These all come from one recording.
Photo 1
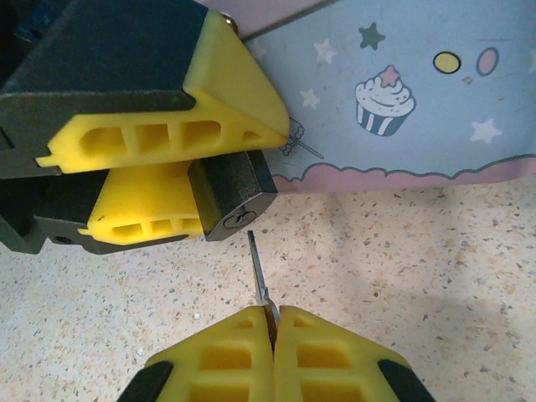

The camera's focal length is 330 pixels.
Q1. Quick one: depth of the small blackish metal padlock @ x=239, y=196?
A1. 9.2 centimetres

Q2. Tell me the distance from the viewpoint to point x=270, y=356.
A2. 6.6 centimetres

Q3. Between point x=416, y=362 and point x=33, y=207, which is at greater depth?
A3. Point x=416, y=362

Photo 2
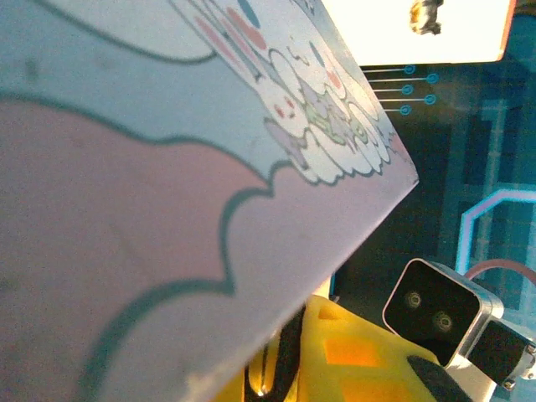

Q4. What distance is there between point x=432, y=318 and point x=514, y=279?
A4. 48.7 centimetres

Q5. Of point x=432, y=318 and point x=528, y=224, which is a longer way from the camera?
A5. Point x=528, y=224

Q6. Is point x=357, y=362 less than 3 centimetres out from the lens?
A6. No

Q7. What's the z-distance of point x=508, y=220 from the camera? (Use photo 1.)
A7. 14.0 centimetres

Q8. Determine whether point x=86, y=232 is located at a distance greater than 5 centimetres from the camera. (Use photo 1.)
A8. Yes

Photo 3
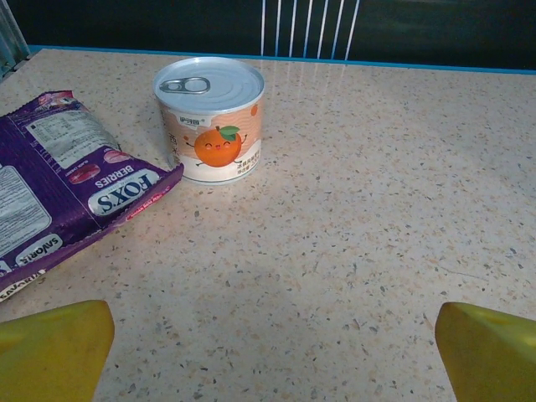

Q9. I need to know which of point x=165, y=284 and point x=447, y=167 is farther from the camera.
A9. Point x=447, y=167

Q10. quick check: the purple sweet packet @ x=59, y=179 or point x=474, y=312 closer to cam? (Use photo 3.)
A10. Point x=474, y=312

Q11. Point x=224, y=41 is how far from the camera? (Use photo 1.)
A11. 8.5 centimetres

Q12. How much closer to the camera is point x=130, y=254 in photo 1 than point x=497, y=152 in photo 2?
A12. 28.4 centimetres

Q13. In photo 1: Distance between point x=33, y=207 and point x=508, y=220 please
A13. 18.0 centimetres

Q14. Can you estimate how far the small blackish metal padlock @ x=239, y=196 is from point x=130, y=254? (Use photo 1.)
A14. 18.6 centimetres

